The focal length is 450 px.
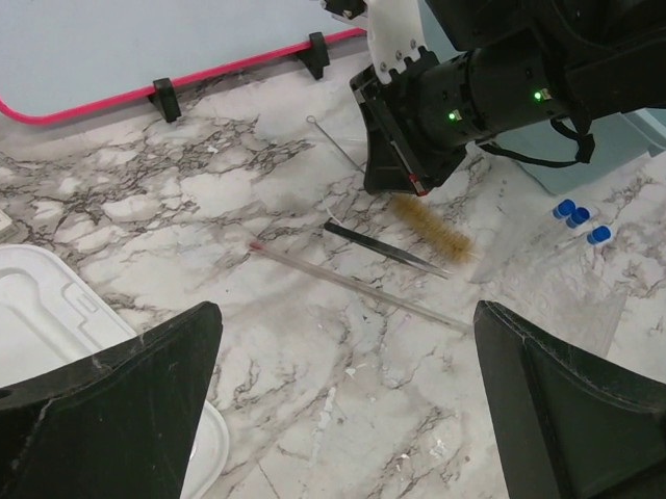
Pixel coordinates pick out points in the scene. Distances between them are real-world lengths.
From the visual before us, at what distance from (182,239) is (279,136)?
0.131 m

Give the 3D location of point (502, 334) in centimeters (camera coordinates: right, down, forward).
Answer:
(4.5, 2.3, 11.7)

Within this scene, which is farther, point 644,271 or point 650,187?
point 650,187

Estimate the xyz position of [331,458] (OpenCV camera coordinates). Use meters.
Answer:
(-0.001, 0.154, 0.330)

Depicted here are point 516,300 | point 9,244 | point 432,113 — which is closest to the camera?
point 432,113

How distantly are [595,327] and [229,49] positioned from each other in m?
0.434

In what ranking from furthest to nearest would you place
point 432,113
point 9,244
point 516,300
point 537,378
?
point 516,300 > point 9,244 > point 432,113 > point 537,378

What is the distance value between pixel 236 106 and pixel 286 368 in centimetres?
24.1

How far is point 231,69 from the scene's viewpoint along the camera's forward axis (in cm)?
40.7

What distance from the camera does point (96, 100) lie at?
14.27 inches

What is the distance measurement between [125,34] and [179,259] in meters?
0.176

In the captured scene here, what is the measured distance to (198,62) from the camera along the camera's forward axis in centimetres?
39.0

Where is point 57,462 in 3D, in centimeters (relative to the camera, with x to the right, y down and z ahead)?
(-4.2, 3.3, 7.3)

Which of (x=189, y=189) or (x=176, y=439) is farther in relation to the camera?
(x=189, y=189)

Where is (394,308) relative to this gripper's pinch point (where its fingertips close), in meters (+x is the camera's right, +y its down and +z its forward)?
(0.048, 0.030, 0.237)

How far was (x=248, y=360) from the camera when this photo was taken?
34.2 cm

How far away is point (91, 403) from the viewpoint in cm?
8.1

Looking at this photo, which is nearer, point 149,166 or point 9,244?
point 9,244

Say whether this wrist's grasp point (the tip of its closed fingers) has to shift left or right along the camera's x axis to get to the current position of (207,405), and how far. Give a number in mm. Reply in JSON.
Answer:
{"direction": "left", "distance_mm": 91}

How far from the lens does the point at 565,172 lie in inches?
17.26

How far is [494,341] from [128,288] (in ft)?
0.960

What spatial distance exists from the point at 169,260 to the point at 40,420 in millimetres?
299

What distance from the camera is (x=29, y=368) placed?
298 mm

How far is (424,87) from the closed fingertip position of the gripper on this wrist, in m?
0.203

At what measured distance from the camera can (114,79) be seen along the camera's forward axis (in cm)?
36.4

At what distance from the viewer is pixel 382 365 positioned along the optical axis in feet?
1.196

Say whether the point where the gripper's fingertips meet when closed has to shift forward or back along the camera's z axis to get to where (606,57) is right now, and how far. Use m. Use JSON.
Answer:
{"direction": "forward", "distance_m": 0.048}
